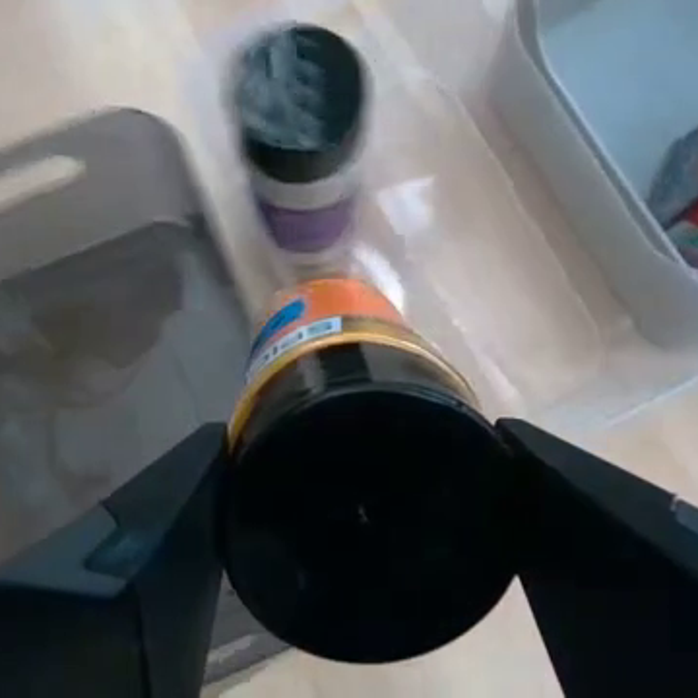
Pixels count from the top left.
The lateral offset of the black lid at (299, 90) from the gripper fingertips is 0.009 metres left.
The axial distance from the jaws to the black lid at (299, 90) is 0.111 metres.
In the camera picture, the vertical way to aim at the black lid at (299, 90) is up.
